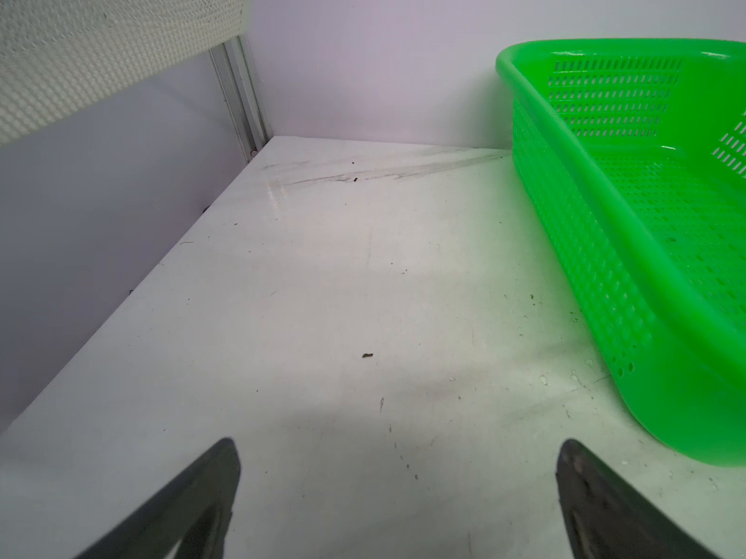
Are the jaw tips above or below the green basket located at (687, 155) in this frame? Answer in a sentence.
The jaw tips appear below the green basket located at (687, 155) in the frame.

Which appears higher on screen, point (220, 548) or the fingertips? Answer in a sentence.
The fingertips are higher in the frame.

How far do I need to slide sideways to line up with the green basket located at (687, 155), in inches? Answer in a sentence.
To line the gripper up with the green basket located at (687, 155), it needs to move 12.2 in to the right.

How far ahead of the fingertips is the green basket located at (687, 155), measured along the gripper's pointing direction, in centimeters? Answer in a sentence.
The along-axis distance from the fingertips to the green basket located at (687, 155) works out to 29.2 cm.

